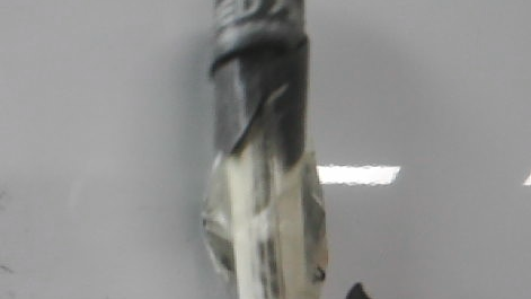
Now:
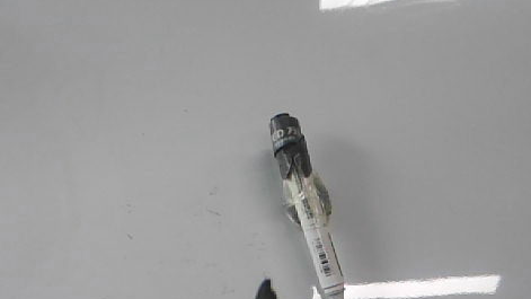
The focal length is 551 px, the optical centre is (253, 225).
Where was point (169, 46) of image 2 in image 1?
out of view
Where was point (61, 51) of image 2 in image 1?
out of view
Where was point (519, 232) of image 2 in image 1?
out of view
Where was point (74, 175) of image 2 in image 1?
out of view
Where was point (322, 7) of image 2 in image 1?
out of view
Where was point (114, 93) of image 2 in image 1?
out of view
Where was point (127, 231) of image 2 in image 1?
out of view
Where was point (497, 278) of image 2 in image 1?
out of view
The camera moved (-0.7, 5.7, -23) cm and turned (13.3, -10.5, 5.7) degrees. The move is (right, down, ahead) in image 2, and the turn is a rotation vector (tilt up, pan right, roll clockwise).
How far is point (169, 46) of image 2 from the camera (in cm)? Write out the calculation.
Match in image 1: out of view, so can't triangulate
Depth ≈ 38.7 cm
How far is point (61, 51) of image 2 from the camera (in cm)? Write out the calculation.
Match in image 1: out of view, so can't triangulate
Depth ≈ 38.9 cm
